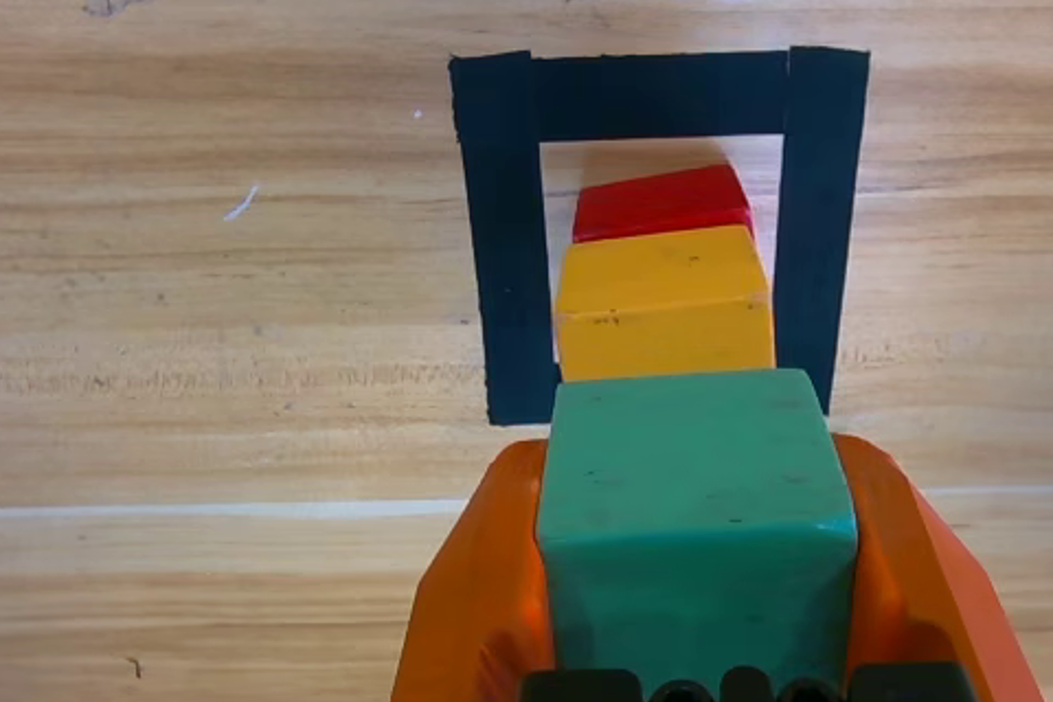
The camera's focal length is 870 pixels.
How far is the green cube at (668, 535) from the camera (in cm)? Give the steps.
True size ≈ 3.9 cm
Edges: (540, 544), (853, 523)
Size in pixels = √((853 − 540)² + (544 − 523)²) = 314 px
Depth = focal length × true size / size in pixels = 870 × 3.9 / 314 = 10.8 cm
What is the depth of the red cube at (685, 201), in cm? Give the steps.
True size ≈ 4.1 cm
Edges: (578, 207), (745, 199)
Size in pixels = √((745 − 578)² + (207 − 199)²) = 167 px
Depth = focal length × true size / size in pixels = 870 × 4.1 / 167 = 21.4 cm
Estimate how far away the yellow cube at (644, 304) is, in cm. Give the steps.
True size ≈ 3.8 cm
Edges: (557, 311), (767, 295)
Size in pixels = √((767 − 557)² + (311 − 295)²) = 211 px
Depth = focal length × true size / size in pixels = 870 × 3.8 / 211 = 15.7 cm
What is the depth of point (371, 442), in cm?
26.2
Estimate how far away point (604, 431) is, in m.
0.12
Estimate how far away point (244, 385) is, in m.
0.25
